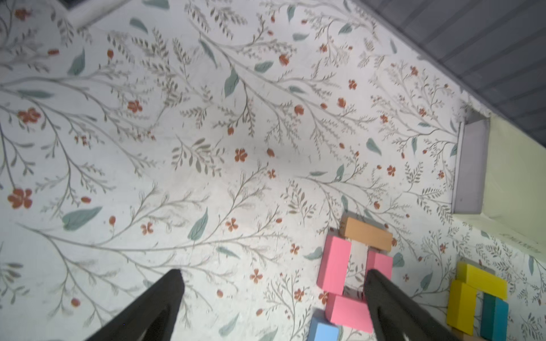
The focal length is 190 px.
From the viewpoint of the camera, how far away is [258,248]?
0.227 metres

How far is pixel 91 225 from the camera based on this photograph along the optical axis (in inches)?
7.40

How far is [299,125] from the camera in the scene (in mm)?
269

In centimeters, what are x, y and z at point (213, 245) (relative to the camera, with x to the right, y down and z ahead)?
(-6.6, 8.0, 21.5)

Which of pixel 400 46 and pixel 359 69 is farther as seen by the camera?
pixel 400 46

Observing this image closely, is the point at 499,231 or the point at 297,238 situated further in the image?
the point at 499,231

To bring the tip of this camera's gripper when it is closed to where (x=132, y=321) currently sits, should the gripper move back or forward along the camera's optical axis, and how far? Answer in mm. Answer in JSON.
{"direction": "back", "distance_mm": 32}

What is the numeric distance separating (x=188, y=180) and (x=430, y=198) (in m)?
0.369

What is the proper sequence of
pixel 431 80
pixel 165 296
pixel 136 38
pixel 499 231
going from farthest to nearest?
pixel 431 80
pixel 499 231
pixel 136 38
pixel 165 296

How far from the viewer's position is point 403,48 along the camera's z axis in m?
0.354

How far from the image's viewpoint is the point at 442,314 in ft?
0.930

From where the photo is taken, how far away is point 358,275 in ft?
0.846

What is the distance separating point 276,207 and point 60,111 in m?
0.249

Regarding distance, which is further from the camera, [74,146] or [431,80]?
[431,80]

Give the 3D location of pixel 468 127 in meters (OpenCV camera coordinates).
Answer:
(0.361, -0.074, 0.352)

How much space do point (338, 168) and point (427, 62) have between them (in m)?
0.292

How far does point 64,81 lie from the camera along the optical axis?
20.1 cm

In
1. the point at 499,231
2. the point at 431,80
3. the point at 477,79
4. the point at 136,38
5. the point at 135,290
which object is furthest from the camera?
the point at 477,79

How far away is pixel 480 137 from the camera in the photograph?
0.326 metres

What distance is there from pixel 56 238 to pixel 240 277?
179 mm

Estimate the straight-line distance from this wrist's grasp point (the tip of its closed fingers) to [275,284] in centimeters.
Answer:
15.2

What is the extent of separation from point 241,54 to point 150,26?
11.3 centimetres

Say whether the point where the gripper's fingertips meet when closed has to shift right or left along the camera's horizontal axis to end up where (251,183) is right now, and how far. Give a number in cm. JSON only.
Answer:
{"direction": "left", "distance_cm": 2.7}

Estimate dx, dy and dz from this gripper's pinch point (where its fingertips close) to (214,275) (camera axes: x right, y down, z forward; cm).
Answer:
(-6.4, 5.8, 11.5)

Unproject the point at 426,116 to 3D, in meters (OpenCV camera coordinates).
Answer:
(0.275, -0.090, 0.342)

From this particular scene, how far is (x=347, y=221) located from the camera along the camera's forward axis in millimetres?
251

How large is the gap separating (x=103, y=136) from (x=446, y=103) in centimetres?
54.1
